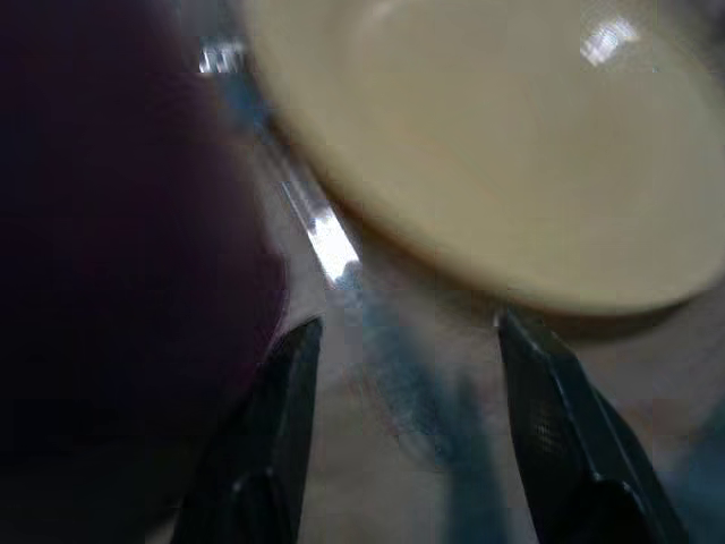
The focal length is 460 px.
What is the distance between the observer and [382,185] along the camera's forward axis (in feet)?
0.479

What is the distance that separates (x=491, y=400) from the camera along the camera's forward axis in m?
0.134

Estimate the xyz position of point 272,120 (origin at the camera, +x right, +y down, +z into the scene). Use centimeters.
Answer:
(-3.1, -4.8, 15.1)

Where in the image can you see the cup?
(114, 227)

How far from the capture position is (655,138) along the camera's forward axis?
0.206 m

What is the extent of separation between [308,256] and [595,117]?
14.7 cm

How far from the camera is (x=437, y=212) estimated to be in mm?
149

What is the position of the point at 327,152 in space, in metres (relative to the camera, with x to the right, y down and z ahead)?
(-0.013, -0.036, 0.145)

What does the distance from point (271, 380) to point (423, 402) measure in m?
0.061

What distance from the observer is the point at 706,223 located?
182mm

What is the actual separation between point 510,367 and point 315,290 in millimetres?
59

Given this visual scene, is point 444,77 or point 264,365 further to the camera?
point 444,77

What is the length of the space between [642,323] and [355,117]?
122mm

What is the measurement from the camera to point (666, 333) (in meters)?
0.164

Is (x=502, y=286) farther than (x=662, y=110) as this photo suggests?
No

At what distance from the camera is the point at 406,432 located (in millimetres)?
124

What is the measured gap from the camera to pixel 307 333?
0.096 meters
